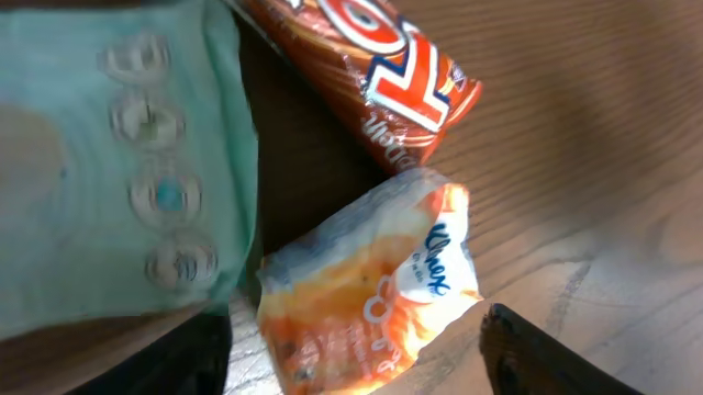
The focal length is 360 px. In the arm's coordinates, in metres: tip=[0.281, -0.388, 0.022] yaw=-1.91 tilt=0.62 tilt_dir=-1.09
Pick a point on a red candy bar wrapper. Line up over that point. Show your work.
Red candy bar wrapper: pixel (397, 89)
Where the gripper would land: (342, 318)
Error right in the picture ≈ 0.016 m
Error up in the picture ≈ 0.066 m
Picture right, in the arm's axes = (cos(yaw), sin(yaw)) = (cos(-1.91), sin(-1.91)) = (-0.333, -0.943)
Picture up, in the arm's axes = (-sin(yaw), cos(yaw)) = (0.943, -0.333)
Move = error right · picture right + error up · picture up = 0.016 · (-0.333, -0.943) + 0.066 · (0.943, -0.333) = (0.057, -0.037) m
Target = tip + move = (0.281, -0.388) + (0.057, -0.037) = (0.338, -0.425) m
Length of the move = √(0.057² + (-0.037)²) = 0.068 m
Lined up before the move (within 0.02 m)? 0.068 ≥ 0.02, so no
